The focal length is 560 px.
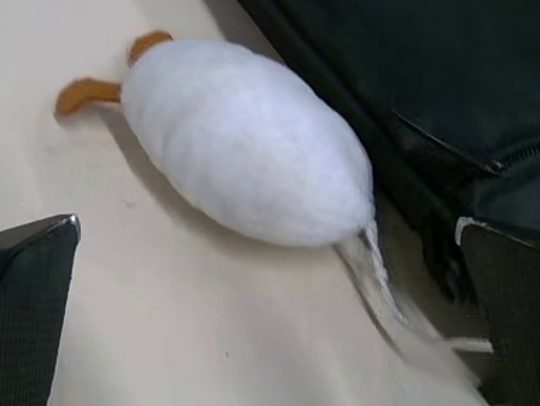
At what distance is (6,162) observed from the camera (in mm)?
199

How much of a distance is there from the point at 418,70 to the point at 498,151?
0.042 meters

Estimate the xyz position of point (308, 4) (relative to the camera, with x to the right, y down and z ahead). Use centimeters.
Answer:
(1.5, -7.8, 21.7)

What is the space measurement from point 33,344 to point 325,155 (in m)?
0.114

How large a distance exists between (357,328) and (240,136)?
2.72 inches

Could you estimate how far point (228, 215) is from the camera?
0.580 feet

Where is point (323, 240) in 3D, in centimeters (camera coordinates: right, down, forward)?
(1.6, 1.1, 17.7)

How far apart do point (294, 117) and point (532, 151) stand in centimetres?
7.3

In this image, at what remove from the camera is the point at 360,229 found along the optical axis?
0.597 feet

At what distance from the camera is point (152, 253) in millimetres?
184

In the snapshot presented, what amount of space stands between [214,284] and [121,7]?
15.8 cm

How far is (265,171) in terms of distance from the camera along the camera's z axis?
17.0cm

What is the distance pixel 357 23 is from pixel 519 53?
58 mm

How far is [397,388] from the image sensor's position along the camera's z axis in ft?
0.547

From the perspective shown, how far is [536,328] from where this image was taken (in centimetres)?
8.3

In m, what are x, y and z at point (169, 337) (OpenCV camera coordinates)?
(-0.030, 0.040, 0.167)

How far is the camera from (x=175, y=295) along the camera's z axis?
0.175 metres

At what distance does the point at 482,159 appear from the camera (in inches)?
6.78
